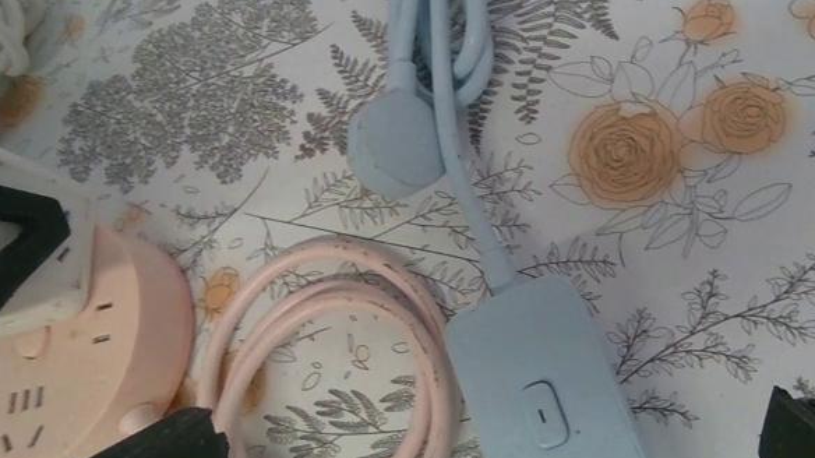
**Question:** In this wrist photo, which way must the button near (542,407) be shifted sideways to sit at the horizontal centre?
**Answer:** Left.

**Question:** Is advancing the gripper 14 centimeters too little to take its fingertips up to the button?
**Answer:** No.

